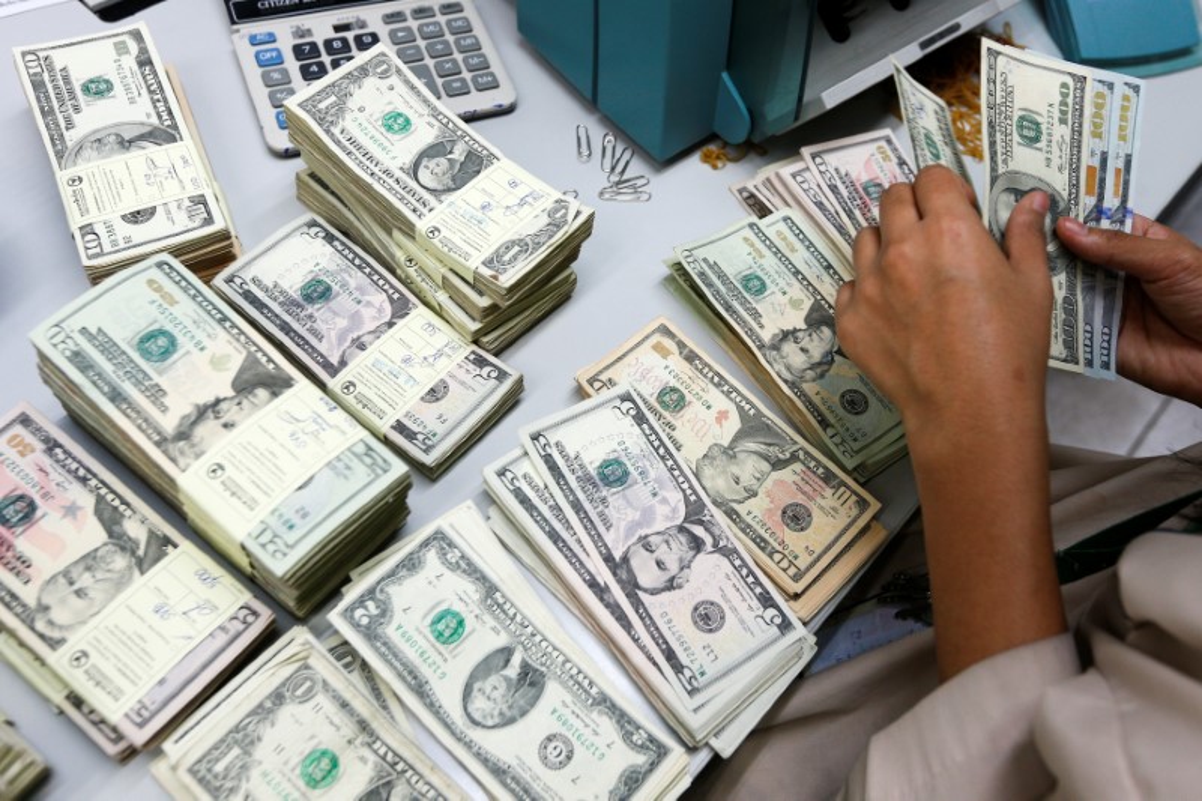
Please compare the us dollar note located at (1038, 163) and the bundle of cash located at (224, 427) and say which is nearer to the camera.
the bundle of cash
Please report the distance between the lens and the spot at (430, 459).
about 58.2 centimetres
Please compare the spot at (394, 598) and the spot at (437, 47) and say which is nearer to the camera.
the spot at (394, 598)
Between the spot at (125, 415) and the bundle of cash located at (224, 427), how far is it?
about 3.7 centimetres
